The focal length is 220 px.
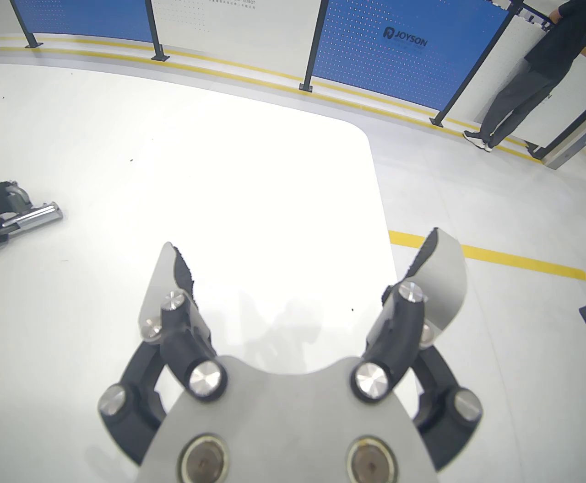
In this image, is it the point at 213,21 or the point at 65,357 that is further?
the point at 213,21

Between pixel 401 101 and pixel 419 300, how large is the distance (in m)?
2.726

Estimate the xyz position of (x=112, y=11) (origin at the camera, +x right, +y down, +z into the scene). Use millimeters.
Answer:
(-1623, -1999, 1711)

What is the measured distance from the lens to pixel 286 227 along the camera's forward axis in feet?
0.873

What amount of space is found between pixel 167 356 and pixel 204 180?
0.827 feet

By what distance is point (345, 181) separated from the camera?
33.2 cm

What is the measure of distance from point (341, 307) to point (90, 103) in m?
0.478

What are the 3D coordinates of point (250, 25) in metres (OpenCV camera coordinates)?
(-0.367, -1.794, 1.794)

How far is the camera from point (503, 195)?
5.522 ft

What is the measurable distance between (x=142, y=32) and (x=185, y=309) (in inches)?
115.49

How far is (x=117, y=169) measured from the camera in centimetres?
26.5

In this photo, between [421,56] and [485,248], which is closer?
[485,248]

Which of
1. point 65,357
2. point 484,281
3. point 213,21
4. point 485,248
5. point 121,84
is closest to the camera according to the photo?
point 65,357

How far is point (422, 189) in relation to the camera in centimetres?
154.1

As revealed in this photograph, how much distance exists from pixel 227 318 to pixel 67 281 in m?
0.152

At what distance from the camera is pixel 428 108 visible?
218.5cm

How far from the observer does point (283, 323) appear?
206 mm

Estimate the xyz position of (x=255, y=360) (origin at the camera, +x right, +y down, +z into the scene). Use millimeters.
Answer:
(-31, 109, 186)

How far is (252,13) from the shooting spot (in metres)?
1.721

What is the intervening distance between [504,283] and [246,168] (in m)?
1.591

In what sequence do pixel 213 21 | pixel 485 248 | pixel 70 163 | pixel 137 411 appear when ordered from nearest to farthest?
pixel 137 411 → pixel 70 163 → pixel 485 248 → pixel 213 21

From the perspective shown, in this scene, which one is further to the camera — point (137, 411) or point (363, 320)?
point (363, 320)

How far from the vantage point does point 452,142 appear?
2.036 meters
